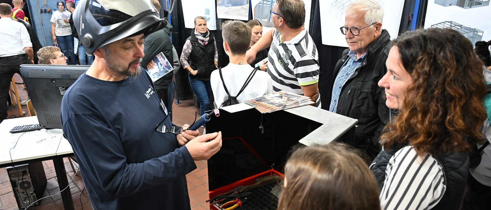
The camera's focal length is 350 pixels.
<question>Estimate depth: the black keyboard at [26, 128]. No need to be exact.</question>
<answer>2.2 meters</answer>
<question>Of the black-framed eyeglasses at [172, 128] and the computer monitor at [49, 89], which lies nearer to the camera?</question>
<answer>the black-framed eyeglasses</answer>
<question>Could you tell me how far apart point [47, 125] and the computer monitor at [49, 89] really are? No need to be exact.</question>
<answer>0.3 meters</answer>
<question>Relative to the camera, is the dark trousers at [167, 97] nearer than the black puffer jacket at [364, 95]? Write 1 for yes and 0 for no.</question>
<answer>0</answer>
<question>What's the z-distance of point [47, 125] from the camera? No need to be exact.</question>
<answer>2.1 meters</answer>
